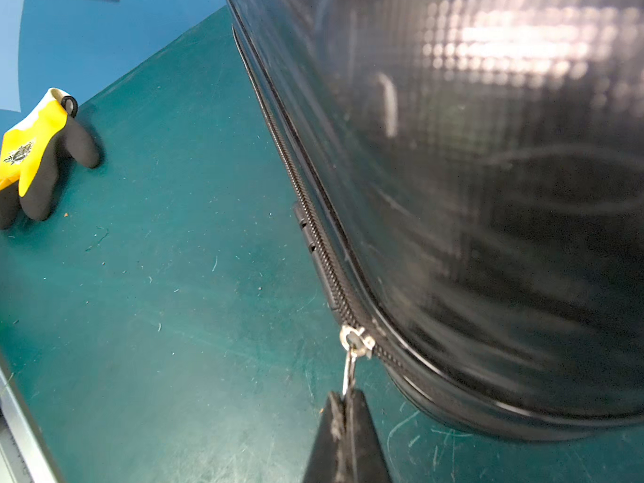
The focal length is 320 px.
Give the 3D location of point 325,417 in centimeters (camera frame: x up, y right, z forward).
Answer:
(-4.7, 0.1, 9.0)

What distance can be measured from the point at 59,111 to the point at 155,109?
118 mm

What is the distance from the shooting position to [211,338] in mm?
255

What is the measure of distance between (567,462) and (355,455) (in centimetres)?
17.5

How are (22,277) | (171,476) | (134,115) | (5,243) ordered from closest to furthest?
(171,476) → (22,277) → (5,243) → (134,115)

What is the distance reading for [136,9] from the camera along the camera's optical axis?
519 mm

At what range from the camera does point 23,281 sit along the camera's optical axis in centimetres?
33.2

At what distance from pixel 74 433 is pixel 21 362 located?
0.095 meters

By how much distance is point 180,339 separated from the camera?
0.852 feet

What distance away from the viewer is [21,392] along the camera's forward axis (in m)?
0.264

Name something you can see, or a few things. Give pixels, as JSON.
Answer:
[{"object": "zipper", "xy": [313, 223]}]

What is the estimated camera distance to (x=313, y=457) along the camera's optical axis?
0.077 metres

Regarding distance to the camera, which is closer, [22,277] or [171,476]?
[171,476]

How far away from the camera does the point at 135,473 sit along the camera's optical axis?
8.37 inches

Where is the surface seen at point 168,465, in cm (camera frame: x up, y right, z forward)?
(-13.8, -10.1, 21.1)

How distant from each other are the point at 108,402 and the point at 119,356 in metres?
0.033

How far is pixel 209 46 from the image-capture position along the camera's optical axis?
54.7cm

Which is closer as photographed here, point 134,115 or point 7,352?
point 7,352
